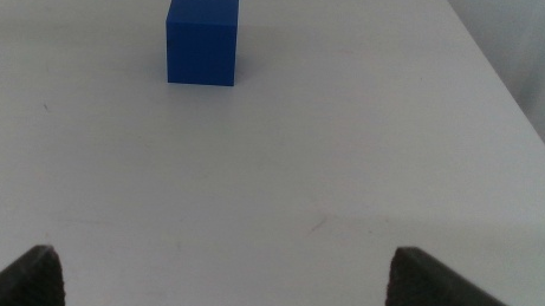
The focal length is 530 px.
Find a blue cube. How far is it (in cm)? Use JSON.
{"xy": [202, 36], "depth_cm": 38.4}
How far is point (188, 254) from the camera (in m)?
0.287
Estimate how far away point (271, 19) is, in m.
0.515
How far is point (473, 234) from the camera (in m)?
0.304
